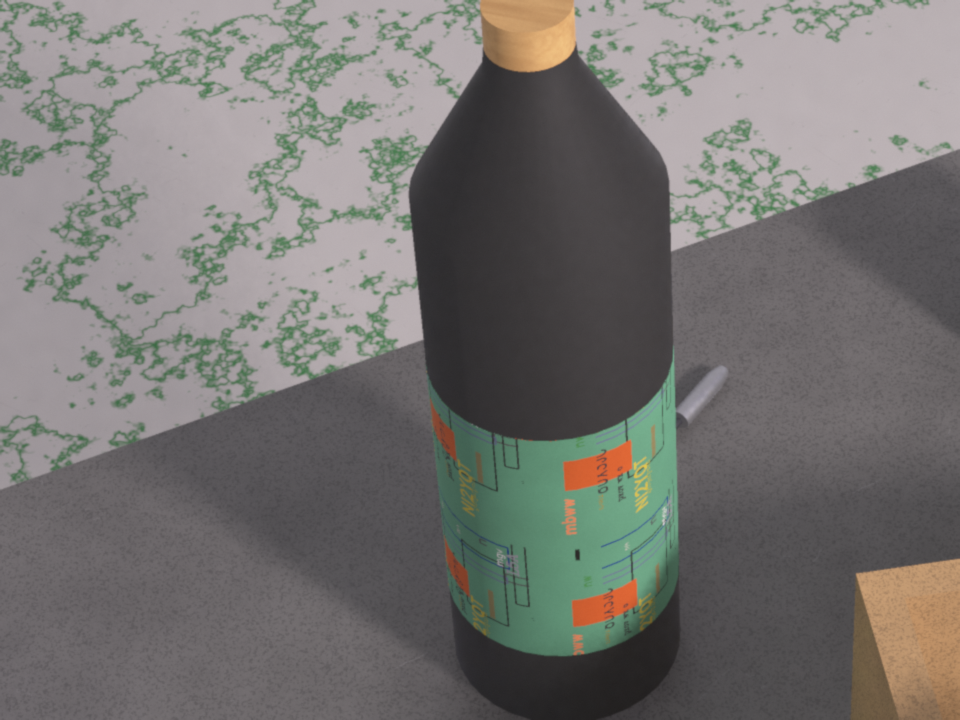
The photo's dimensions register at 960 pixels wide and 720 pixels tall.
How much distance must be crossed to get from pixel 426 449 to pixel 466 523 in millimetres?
166

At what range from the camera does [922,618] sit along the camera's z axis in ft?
3.47

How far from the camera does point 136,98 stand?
2654 mm

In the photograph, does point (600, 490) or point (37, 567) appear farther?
point (37, 567)

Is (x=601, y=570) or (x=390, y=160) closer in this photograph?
(x=601, y=570)

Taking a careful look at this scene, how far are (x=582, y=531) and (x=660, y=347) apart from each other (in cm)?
7.7

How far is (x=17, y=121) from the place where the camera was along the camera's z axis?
2.64 meters

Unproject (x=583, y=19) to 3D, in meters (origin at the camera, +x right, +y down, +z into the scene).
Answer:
(0.090, -0.297, 2.693)

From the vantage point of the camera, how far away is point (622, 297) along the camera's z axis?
1.03 metres

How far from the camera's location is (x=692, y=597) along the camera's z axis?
1212mm

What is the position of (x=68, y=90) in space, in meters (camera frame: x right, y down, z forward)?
(-0.355, -0.233, 2.667)

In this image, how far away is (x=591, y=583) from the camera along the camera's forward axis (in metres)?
1.12

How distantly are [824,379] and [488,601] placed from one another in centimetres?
22.6

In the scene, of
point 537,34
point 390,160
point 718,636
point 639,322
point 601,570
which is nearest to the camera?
point 537,34

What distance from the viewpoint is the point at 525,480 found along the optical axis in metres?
1.08

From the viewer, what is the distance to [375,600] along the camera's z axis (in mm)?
1221

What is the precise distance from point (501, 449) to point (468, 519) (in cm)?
5.0

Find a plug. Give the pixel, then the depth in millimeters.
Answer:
(700, 396), 1279 millimeters
